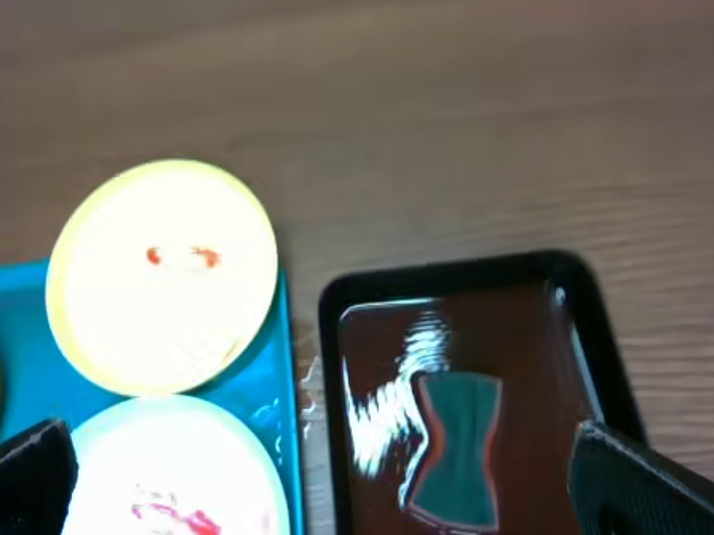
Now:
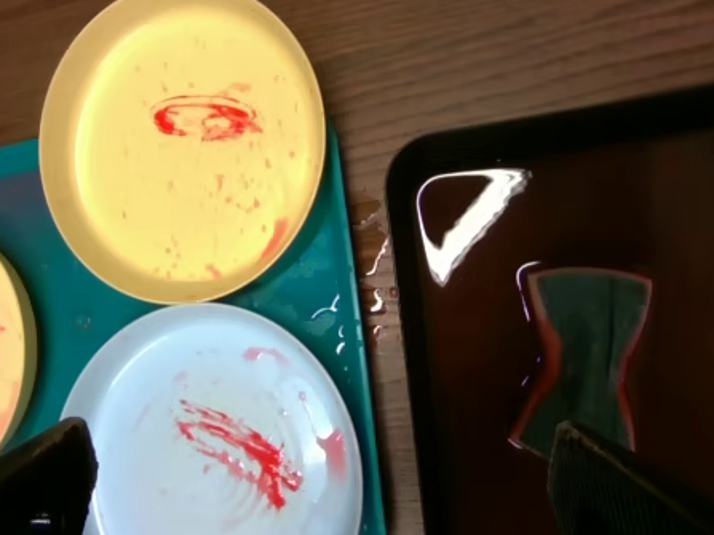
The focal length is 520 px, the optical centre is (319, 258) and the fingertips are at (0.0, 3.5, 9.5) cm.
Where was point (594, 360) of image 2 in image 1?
[463, 437]
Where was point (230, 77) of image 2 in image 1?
[208, 228]
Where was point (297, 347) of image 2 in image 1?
[242, 433]
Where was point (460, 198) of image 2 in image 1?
[370, 323]
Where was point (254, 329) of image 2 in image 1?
[208, 419]
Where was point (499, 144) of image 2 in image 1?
[396, 285]
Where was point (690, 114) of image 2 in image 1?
[518, 271]
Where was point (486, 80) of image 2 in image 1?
[390, 244]
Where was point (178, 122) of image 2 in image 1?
[164, 256]
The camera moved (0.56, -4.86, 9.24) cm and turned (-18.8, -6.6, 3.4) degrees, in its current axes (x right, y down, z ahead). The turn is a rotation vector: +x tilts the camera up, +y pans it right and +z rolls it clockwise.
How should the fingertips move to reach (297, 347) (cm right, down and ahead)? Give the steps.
Same point in image 1: (242, 433)
Lens distortion: small
Without the rotation = (242, 433) rotated by (18.8, 6.6, -3.4) degrees = (310, 258)
Disparity in y = 258 - 347 = -89 px
Pixels from centre = 258 - 258 = 0 px
Depth = (focal length * move down - pixels from centre * move ahead) / disparity = (520 * (-4.86) - 0 * 9.24) / (-89) = (-2527.2 - 0) / (-89) = -2527.2 / (-89) = 28.4 cm
Right of the camera = (x - centre x) * depth / focal length = (297 - 319) * 28.4 / 520 = -1.2 cm
Down from the camera = (y - centre y) * depth / focal length = (347 - 258) * 28.4 / 520 = 4.9 cm
Offset = (right, down, depth) - fingertips = (-1.2, 4.9, 28.4) - (0.0, 3.5, 9.5) = (-1.2, 1.4, 18.9) cm
Would the fingertips close on that exact spot? no
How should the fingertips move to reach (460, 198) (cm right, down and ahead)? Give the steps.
Same point in image 1: (370, 323)
Lens distortion: small
Without the rotation = (370, 323) rotated by (18.8, 6.6, -3.4) degrees = (432, 145)
Disparity in y = 145 - 198 = -53 px
Pixels from centre = 145 - 258 = -113 px
Depth = (focal length * move down - pixels from centre * move ahead) / disparity = (520 * (-4.86) - (-113) * 9.24) / (-53) = (-2527.2 - (-1044.12)) / (-53) = -1483.08 / (-53) = 28.0 cm
Right of the camera = (x - centre x) * depth / focal length = (460 - 319) * 28.0 / 520 = 7.6 cm
Down from the camera = (y - centre y) * depth / focal length = (198 - 258) * 28.0 / 520 = -3.2 cm
Offset = (right, down, depth) - fingertips = (7.6, -3.2, 28.0) - (0.0, 3.5, 9.5) = (7.6, -6.7, 18.5) cm
Would the fingertips close on that exact spot? no
